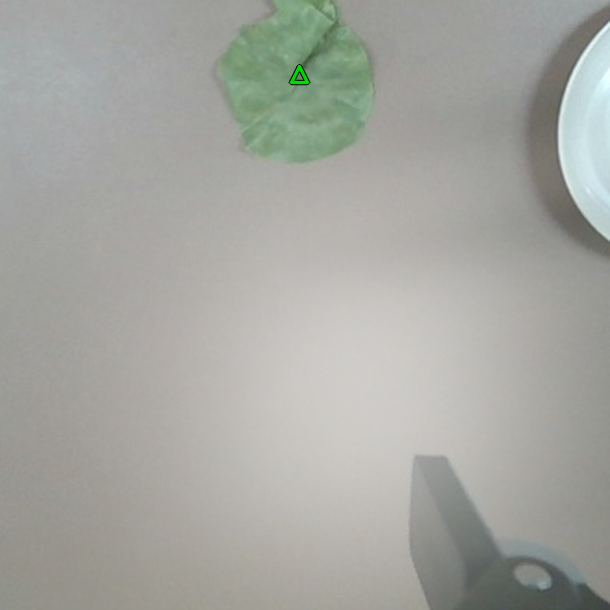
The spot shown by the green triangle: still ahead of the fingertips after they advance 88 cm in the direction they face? no
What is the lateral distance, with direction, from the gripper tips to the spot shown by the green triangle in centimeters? right 5 cm
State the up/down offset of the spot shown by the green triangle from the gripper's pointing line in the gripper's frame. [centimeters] up 13 cm
